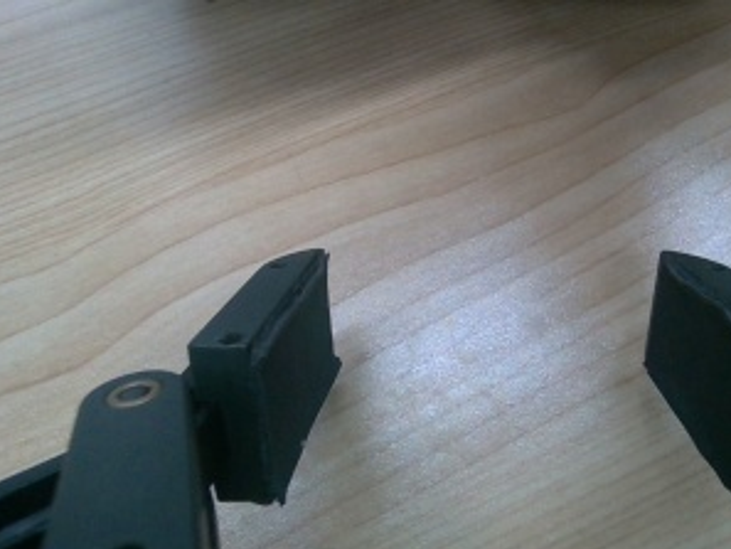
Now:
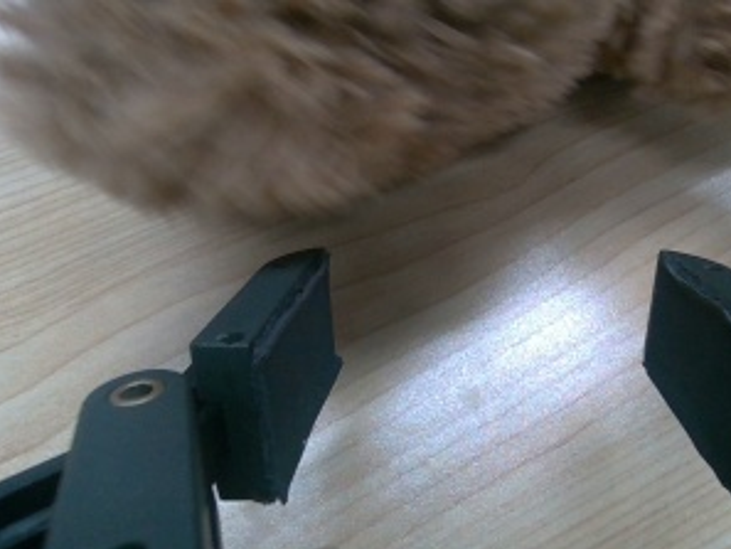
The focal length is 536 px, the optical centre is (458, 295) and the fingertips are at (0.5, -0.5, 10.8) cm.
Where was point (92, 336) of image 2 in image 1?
[132, 256]
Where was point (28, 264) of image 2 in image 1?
[66, 183]
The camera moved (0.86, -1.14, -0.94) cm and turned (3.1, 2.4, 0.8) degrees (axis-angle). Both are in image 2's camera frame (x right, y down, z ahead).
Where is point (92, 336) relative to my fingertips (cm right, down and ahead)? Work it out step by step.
Match in image 1: (132, 256)
Lens distortion: small
Without the rotation = (132, 256) rotated by (-3.1, -2.4, -0.8) degrees = (101, 289)
Shift in y = 289 - 336 = -47 px
Pixels from centre = 289 - 295 = -6 px
Depth = (focal length * move down - pixels from centre * move ahead) / shift = (536 * (-1.14) - (-6) * (-0.94)) / (-47) = (-611.04 - 5.64) / (-47) = -616.68 / (-47) = 13.1 cm
Right of the camera = (x - centre x) * depth / focal length = (92 - 458) * 13.1 / 536 = -8.9 cm
Down from the camera = (y - centre y) * depth / focal length = (336 - 295) * 13.1 / 536 = 1.0 cm
Offset = (right, down, depth) - fingertips = (-8.9, 1.0, 13.1) - (0.5, -0.5, 10.8) = (-9.4, 1.5, 2.3) cm
If I closed now, would that point be between the fingertips? no
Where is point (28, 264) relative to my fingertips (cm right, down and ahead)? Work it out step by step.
Match in image 1: (66, 183)
Lens distortion: small
Without the rotation = (66, 183) rotated by (-3.1, -2.4, -0.8) degrees = (33, 216)
Shift in y = 216 - 264 = -48 px
Pixels from centre = 216 - 295 = -79 px
Depth = (focal length * move down - pixels from centre * move ahead) / shift = (536 * (-1.14) - (-79) * (-0.94)) / (-48) = (-611.04 - 74.26) / (-48) = -685.3 / (-48) = 14.3 cm
Right of the camera = (x - centre x) * depth / focal length = (28 - 458) * 14.3 / 536 = -11.5 cm
Down from the camera = (y - centre y) * depth / focal length = (264 - 295) * 14.3 / 536 = -0.8 cm
Offset = (right, down, depth) - fingertips = (-11.5, -0.8, 14.3) - (0.5, -0.5, 10.8) = (-12.0, -0.3, 3.5) cm
If I closed now, would that point be between the fingertips? no
